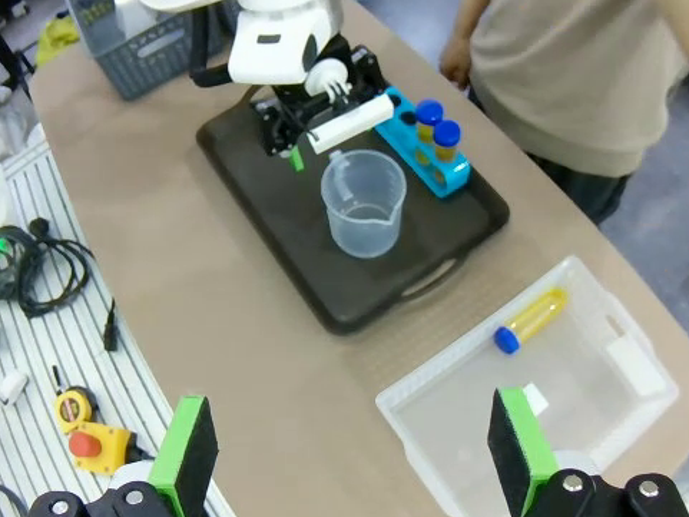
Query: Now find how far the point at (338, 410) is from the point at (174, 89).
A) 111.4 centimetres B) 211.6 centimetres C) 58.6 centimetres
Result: C
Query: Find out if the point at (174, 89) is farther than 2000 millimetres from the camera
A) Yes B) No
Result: B
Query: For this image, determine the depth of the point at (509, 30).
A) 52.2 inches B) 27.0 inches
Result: B
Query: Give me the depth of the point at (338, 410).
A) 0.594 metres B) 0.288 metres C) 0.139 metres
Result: A
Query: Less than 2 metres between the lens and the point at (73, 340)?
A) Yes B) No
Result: A
